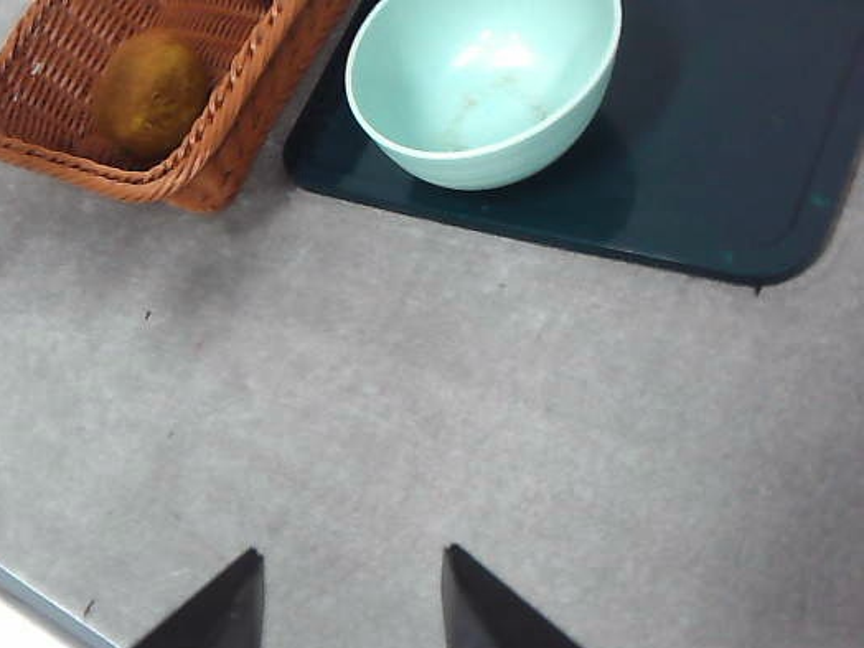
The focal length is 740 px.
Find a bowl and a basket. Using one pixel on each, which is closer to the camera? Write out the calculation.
Bowl: at (474, 91), depth ≈ 38.2 cm
Basket: at (27, 114), depth ≈ 46.9 cm
Comparison: 38.2 < 46.9
Closer: bowl
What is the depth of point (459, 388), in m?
0.334
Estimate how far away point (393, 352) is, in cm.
35.3
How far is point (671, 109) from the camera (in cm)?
34.5
